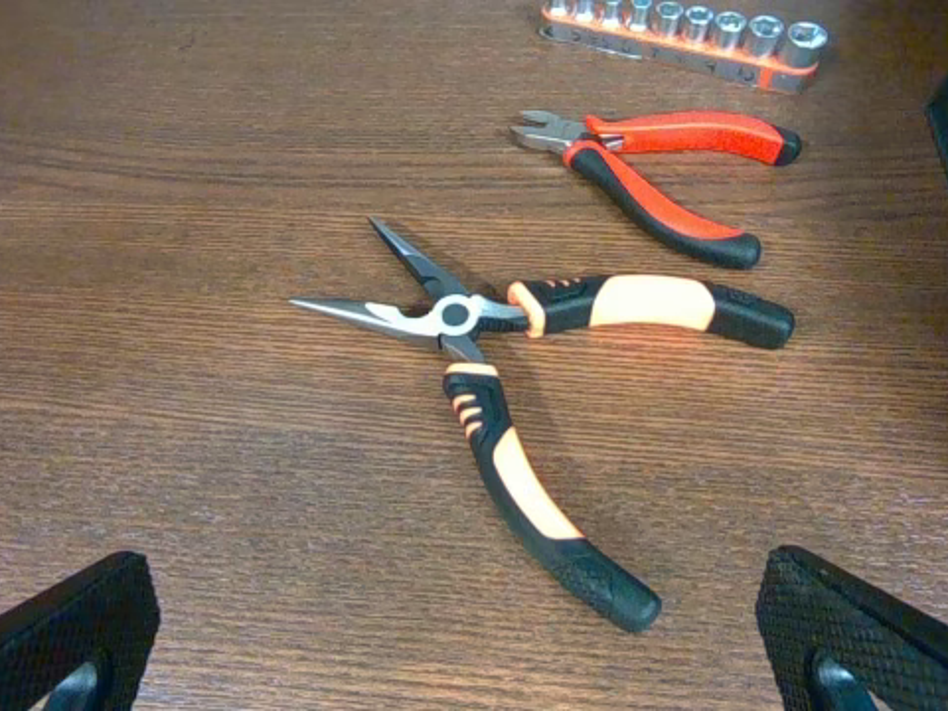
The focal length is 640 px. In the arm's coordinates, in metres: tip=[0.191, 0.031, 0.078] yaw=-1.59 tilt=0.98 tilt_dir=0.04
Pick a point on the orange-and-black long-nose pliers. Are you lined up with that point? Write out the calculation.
Orange-and-black long-nose pliers: at (550, 307)
Where the gripper would land if lowered vertically: (483, 650)
Gap right in the image ≈ 0.023 m
Gap up in the image ≈ 0.100 m
Image right, in the arm's axes = (cos(yaw), sin(yaw)) = (cos(-1.59), sin(-1.59)) = (-0.019, -1.000)
Image up, in the arm's axes = (-sin(yaw), cos(yaw)) = (1.000, -0.019)
Move = gap right * image right + gap up * image up = 0.023 * (-0.019, -1.000) + 0.100 * (1.000, -0.019) = (0.100, -0.025) m
Target = tip + move = (0.191, 0.031) + (0.100, -0.025) = (0.291, 0.006) m
Length of the move = sqrt(0.100^2 + (-0.025)^2) = 0.103 m
Lined up (within 0.02 m)? 0.103 >= 0.02, so no
